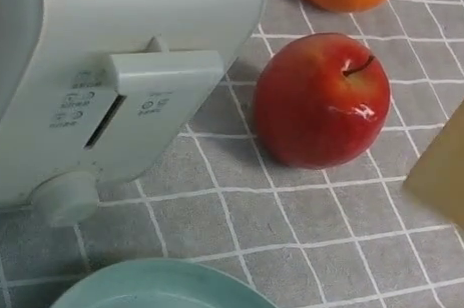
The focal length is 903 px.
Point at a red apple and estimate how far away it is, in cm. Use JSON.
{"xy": [320, 98], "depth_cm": 51.5}
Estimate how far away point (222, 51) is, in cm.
36.8
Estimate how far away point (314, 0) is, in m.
0.648
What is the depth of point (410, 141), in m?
0.644
